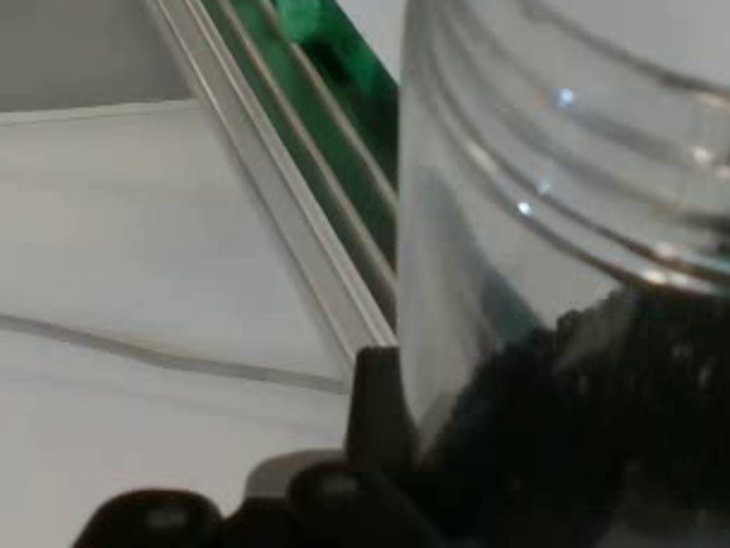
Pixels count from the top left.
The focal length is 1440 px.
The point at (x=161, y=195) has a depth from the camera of 88.5 cm.
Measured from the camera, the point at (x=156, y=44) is 100.4 cm away.
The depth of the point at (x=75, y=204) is 86.4 cm.
